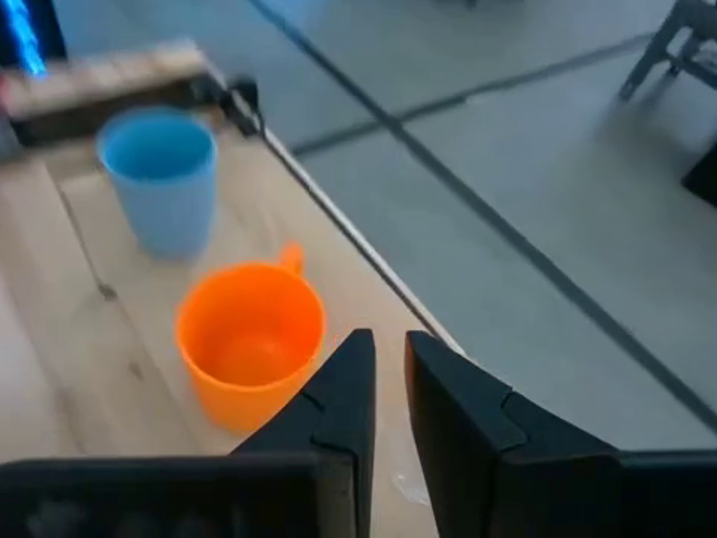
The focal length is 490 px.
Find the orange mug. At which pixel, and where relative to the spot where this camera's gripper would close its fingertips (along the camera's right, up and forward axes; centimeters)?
(253, 339), offset (-8.6, -3.3, 24.4)

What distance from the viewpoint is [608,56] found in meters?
3.023

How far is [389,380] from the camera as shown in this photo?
0.377 metres

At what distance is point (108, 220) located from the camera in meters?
0.421

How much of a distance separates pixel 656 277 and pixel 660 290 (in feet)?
0.211

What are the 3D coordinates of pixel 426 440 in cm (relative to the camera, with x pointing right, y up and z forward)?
(1.3, -3.3, 9.4)

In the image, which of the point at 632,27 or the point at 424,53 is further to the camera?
the point at 632,27

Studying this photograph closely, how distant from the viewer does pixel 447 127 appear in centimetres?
235.4

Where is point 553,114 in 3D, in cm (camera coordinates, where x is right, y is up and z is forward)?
(103.0, 81.7, 257.2)

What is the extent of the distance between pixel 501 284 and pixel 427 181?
571mm

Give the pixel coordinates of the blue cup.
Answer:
(159, 177)

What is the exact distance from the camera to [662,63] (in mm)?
2920

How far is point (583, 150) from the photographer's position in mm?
2415

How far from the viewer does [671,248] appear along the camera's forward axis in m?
2.069

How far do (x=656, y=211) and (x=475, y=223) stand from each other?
0.918 meters

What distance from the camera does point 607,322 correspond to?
176.8 centimetres

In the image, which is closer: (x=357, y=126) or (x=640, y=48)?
(x=357, y=126)

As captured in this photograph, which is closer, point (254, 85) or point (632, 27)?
point (254, 85)

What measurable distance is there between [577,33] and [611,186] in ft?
4.809
